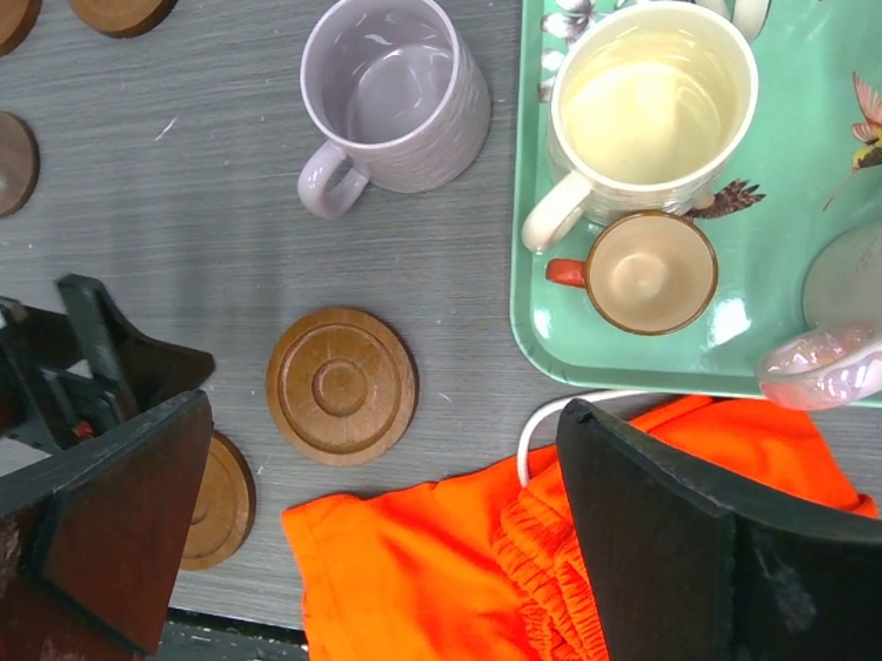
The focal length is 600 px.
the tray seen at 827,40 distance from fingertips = 357 mm
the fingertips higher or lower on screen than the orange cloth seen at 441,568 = higher
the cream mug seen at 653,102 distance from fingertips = 304 mm
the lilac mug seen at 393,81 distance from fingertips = 316 mm
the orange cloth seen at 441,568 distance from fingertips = 271 mm
